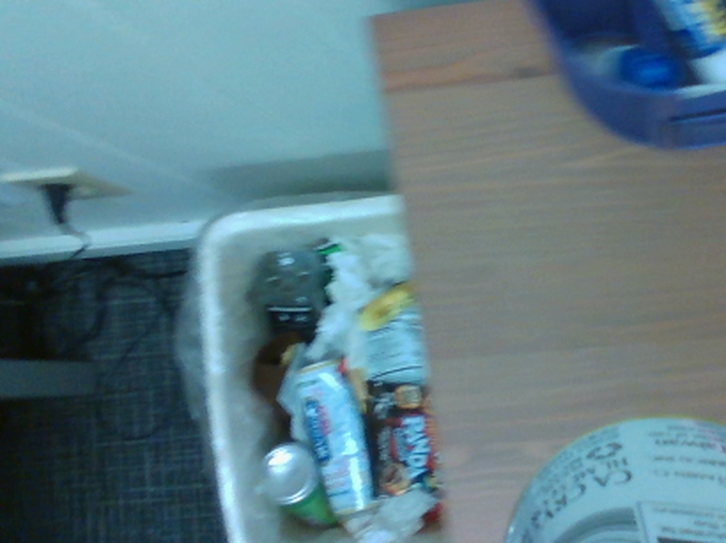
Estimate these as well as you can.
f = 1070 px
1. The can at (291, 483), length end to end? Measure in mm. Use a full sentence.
The true length of the can at (291, 483), not its pixel size, is 81 millimetres.
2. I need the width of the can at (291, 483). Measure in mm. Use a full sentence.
Side to side, the width of the can at (291, 483) is about 52 millimetres.
